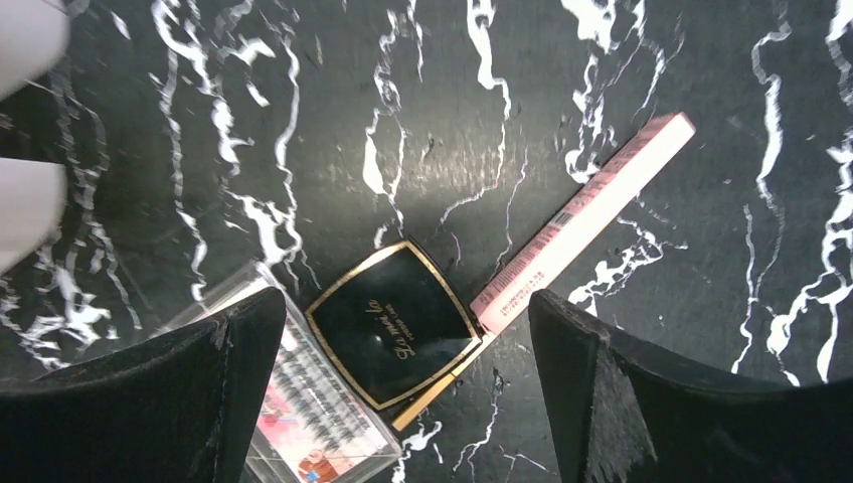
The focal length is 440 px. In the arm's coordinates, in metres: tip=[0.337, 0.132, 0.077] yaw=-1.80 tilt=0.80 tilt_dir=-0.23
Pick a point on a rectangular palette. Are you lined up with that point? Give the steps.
Rectangular palette: pixel (318, 419)
Spot straight below the gripper: (408, 277)
Offset right in the image: about -0.047 m
Offset up in the image: about -0.075 m
Image right, in the arm's axes = (cos(yaw), sin(yaw)) = (cos(-1.80), sin(-1.80)) = (-0.227, -0.974)
Image up, in the arm's axes = (-sin(yaw), cos(yaw)) = (0.974, -0.227)
Move = offset right * image right + offset up * image up = -0.047 * (-0.227, -0.974) + (-0.075) * (0.974, -0.227) = (-0.062, 0.063) m
New position = tip + move = (0.337, 0.132) + (-0.062, 0.063) = (0.275, 0.195) m
Distance to move = sqrt((-0.062)^2 + 0.063^2) = 0.088 m
Lined up (within 0.02 m)? 0.088 >= 0.02, so no
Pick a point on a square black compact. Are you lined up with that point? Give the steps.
Square black compact: pixel (392, 324)
Spot straight below the gripper: (408, 277)
Offset right in the image: about -0.007 m
Offset up in the image: about -0.021 m
Image right, in the arm's axes = (cos(yaw), sin(yaw)) = (cos(-1.80), sin(-1.80)) = (-0.227, -0.974)
Image up, in the arm's axes = (-sin(yaw), cos(yaw)) = (0.974, -0.227)
Move = offset right * image right + offset up * image up = -0.007 * (-0.227, -0.974) + (-0.021) * (0.974, -0.227) = (-0.019, 0.012) m
New position = tip + move = (0.337, 0.132) + (-0.019, 0.012) = (0.318, 0.144) m
Distance to move = sqrt((-0.019)^2 + 0.012^2) = 0.022 m
Lined up (within 0.02 m)? 0.022 >= 0.02, so no
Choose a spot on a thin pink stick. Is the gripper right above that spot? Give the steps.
Thin pink stick: pixel (587, 213)
Spot straight below the gripper: (408, 277)
Offset right in the image: about 0.081 m
Offset up in the image: about 0.028 m
Image right, in the arm's axes = (cos(yaw), sin(yaw)) = (cos(-1.80), sin(-1.80)) = (-0.227, -0.974)
Image up, in the arm's axes = (-sin(yaw), cos(yaw)) = (0.974, -0.227)
Move = offset right * image right + offset up * image up = 0.081 * (-0.227, -0.974) + 0.028 * (0.974, -0.227) = (0.009, -0.085) m
New position = tip + move = (0.337, 0.132) + (0.009, -0.085) = (0.346, 0.047) m
Distance to move = sqrt(0.009^2 + (-0.085)^2) = 0.085 m
Lined up (within 0.02 m)? 0.085 >= 0.02, so no
